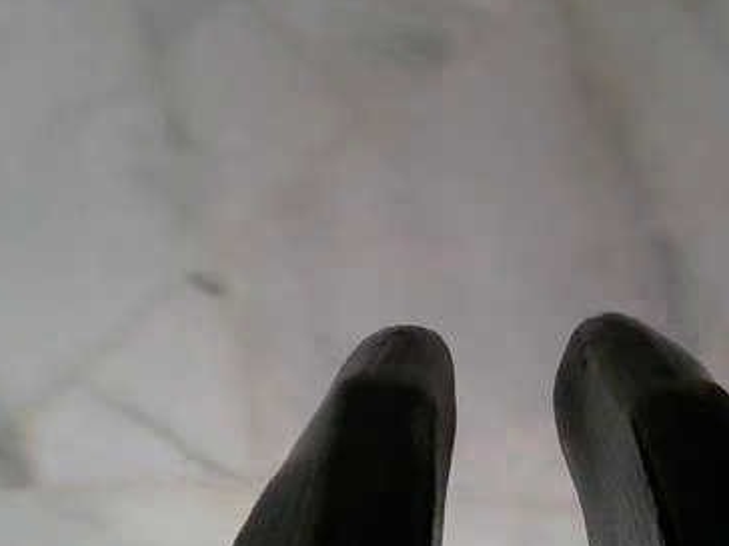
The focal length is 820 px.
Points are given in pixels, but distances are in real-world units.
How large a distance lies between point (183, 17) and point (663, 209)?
461mm

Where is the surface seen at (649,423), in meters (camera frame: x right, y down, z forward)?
(0.024, 0.013, 0.066)

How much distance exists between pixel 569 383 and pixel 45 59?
0.79 meters

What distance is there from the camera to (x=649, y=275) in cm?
63.2

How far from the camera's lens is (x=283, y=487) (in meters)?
0.07

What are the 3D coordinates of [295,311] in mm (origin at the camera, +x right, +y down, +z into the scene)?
(-56, 31, 685)

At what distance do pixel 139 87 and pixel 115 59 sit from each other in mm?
37

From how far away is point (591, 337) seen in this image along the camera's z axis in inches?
3.57

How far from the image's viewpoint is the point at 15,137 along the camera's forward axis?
77.8 cm

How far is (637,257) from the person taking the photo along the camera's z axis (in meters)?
0.64

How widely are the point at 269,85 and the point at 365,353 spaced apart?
67.3cm

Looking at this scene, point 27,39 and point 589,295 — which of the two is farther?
point 27,39

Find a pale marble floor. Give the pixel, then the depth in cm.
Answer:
(103, 121), 76.8 cm

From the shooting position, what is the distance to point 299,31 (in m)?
0.74

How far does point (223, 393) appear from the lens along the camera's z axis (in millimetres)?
688

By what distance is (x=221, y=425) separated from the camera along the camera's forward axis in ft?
2.25
